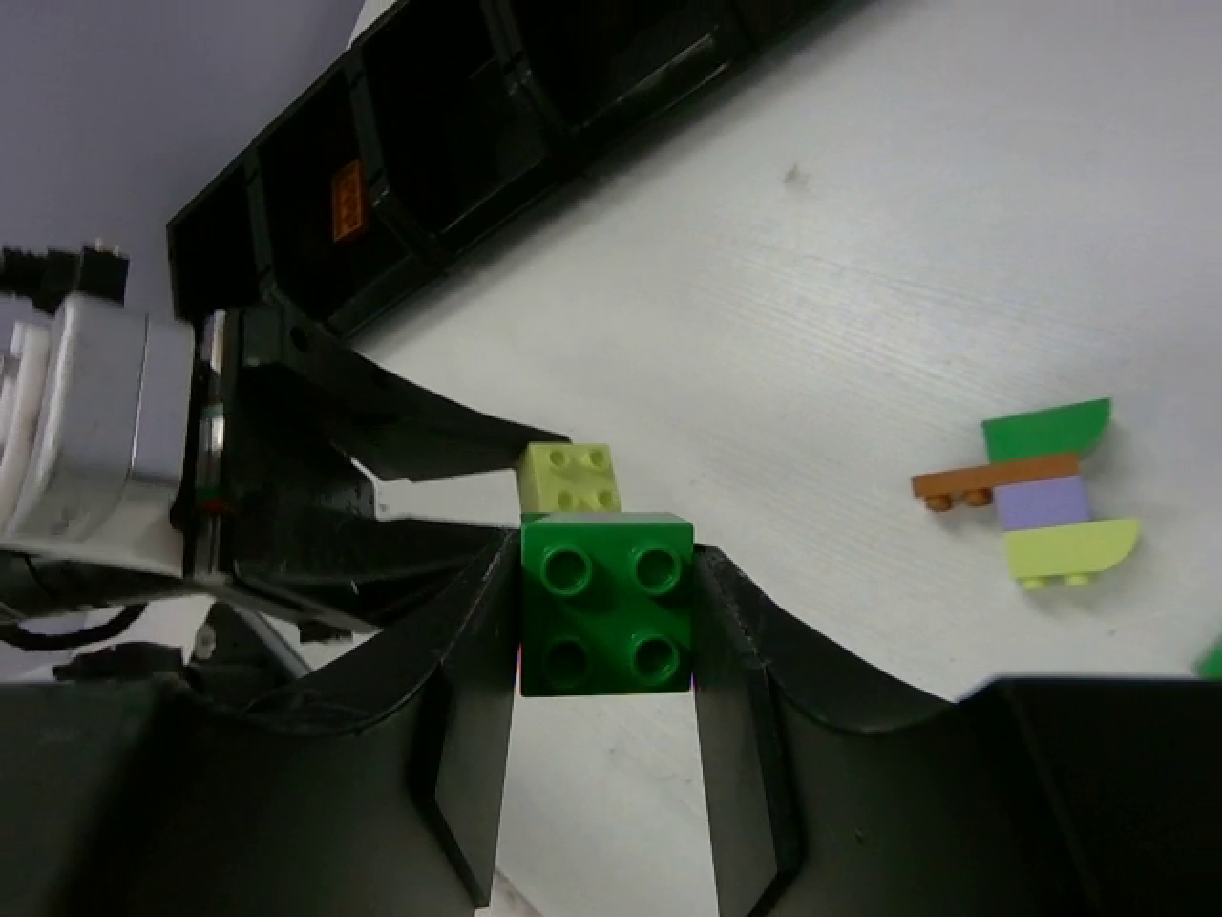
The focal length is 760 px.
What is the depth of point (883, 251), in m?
0.382
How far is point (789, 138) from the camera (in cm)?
42.0
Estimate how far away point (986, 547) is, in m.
0.335
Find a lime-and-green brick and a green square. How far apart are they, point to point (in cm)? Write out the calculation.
Lime-and-green brick: at (562, 478), depth ≈ 26.8 cm
Green square: at (604, 574), depth ≈ 13.4 cm
Difference in the image plane ≈ 2.0 cm
Depth difference = 26.8 - 13.4 = 13.4 cm
Distance = sqrt(difference in the image plane^2 + depth difference^2) = sqrt(2.0^2 + 13.4^2) = 13.5 cm
